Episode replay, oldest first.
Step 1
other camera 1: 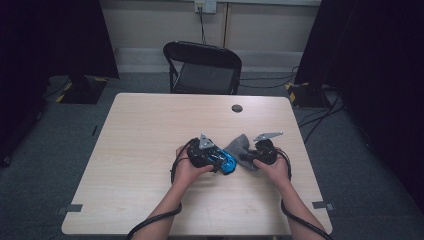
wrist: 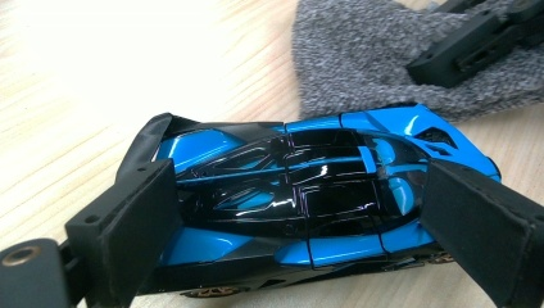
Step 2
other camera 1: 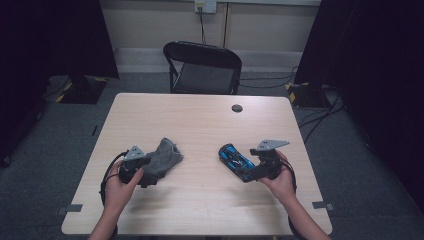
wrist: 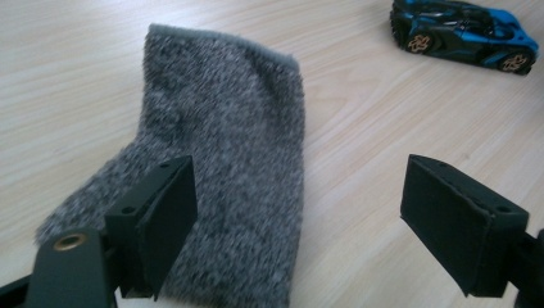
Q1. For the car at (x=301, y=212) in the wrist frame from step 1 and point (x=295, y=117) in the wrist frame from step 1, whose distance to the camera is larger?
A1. Point (x=295, y=117) in the wrist frame from step 1.

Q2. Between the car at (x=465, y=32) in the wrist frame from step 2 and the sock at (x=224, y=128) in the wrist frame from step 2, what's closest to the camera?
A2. The sock is nearer the lens.

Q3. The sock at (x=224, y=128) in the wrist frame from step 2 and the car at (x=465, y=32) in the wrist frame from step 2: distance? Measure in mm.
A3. Estimated: 240 mm.

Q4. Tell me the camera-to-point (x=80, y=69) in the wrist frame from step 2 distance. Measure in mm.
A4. Looks like 194 mm.

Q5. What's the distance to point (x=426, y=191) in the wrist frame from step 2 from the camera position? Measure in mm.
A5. Somewhere near 80 mm.

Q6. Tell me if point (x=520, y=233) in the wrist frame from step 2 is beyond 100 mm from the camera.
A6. No

